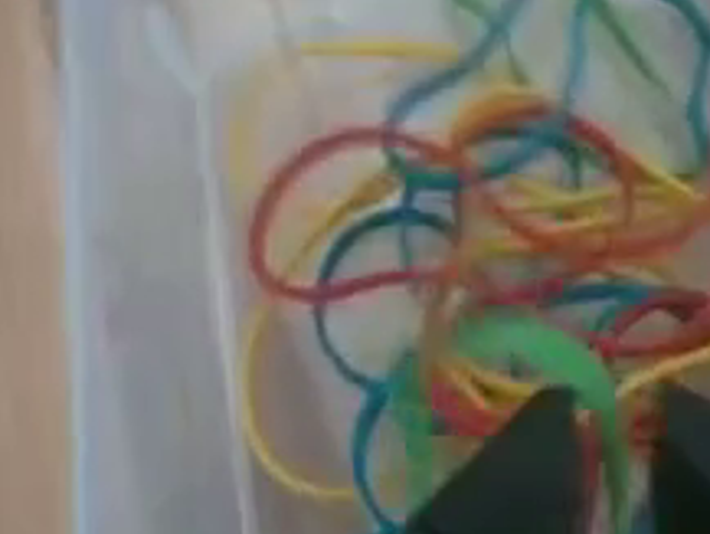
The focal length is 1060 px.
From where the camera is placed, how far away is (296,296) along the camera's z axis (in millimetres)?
204

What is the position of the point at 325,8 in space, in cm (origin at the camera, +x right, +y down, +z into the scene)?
(-0.6, -5.9, 24.5)

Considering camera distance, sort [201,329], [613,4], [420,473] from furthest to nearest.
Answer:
[613,4] > [201,329] > [420,473]

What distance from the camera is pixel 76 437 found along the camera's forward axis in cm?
19.9

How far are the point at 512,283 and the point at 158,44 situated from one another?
0.106 metres

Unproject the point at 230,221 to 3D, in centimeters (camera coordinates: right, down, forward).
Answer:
(-2.4, -0.9, 21.9)

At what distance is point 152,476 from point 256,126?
77 mm

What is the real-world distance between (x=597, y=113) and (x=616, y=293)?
0.168 ft

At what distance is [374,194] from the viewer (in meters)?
0.210

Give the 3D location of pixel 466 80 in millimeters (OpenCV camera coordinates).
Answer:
(24, -40, 227)

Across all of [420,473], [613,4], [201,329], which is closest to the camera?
[420,473]

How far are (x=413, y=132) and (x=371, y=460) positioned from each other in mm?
71

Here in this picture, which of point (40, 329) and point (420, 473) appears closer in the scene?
point (420, 473)

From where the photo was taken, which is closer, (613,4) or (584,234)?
(584,234)

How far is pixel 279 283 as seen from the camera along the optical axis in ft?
0.676

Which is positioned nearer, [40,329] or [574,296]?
[574,296]

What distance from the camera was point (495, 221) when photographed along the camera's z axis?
195 millimetres

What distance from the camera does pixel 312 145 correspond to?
22.2cm

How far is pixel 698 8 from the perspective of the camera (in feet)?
0.747

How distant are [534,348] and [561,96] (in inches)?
2.81

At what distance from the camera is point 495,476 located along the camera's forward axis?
0.271 ft

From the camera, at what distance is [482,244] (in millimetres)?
193

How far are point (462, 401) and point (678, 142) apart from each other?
0.081 m
